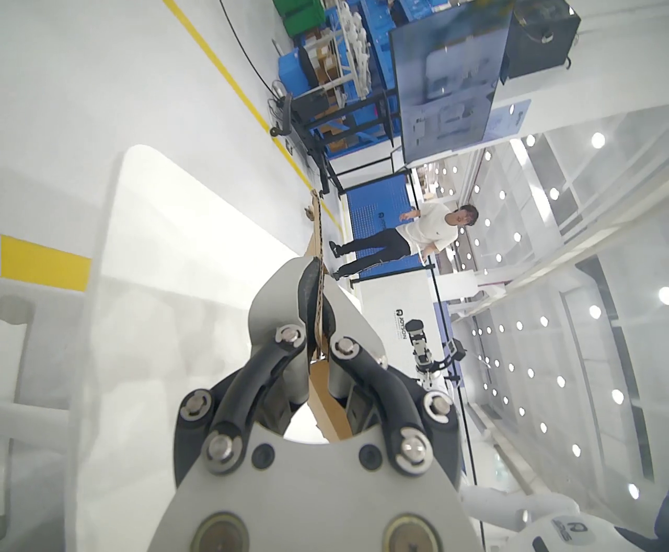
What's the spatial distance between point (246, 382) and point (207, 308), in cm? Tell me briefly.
Around 22.1 centimeters, point to point.
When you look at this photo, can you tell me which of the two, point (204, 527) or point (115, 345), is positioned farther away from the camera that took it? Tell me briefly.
It's point (115, 345).
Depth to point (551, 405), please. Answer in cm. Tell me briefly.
The camera is 427.1 centimeters from point (551, 405).
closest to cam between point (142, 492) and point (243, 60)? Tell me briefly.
That's point (142, 492).
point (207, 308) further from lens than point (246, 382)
yes
